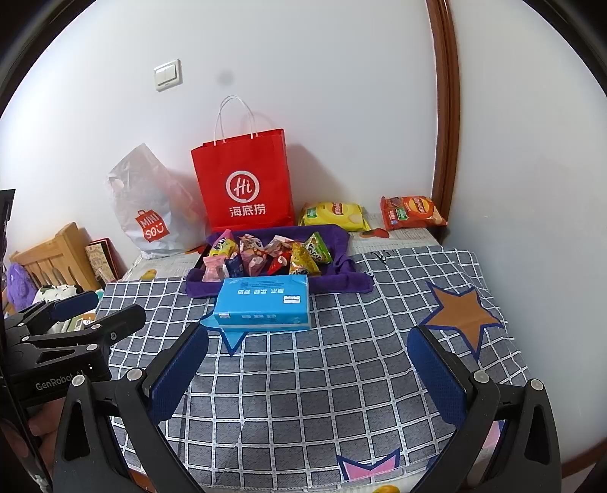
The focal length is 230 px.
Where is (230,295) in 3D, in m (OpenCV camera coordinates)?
(-0.130, 0.063, 0.376)

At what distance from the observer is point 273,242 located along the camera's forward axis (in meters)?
0.570

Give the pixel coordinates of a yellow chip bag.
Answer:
[334,214]

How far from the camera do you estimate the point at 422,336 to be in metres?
0.095

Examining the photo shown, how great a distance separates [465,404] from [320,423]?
0.861 feet

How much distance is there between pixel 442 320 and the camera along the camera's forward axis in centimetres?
35.8

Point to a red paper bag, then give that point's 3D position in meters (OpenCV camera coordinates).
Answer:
(243, 182), at (-0.155, -0.183, 0.530)

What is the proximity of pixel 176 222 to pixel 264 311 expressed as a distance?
38.0 cm

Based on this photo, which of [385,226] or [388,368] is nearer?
[388,368]

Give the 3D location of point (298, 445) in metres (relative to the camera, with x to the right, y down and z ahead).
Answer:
(-0.011, 0.239, 0.229)

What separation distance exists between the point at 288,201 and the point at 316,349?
0.359 metres

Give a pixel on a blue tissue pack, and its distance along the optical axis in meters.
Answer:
[264,303], 0.360 meters

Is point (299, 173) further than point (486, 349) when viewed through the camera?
Yes

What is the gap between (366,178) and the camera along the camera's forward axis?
65.8 cm

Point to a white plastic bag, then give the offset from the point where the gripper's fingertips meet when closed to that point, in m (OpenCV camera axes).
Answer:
(148, 204), offset (-0.403, -0.171, 0.351)

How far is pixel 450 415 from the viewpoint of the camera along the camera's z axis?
2.37 inches

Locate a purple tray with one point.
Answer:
[342,242]

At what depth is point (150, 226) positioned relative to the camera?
533 mm

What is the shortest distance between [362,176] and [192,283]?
0.544 metres

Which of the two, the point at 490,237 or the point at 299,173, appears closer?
the point at 490,237

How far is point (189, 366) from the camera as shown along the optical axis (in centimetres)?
8.5

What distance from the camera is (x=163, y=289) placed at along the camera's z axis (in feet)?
1.546

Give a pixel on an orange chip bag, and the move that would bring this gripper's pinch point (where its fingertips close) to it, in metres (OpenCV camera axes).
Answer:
[412, 212], offset (0.300, -0.168, 0.491)
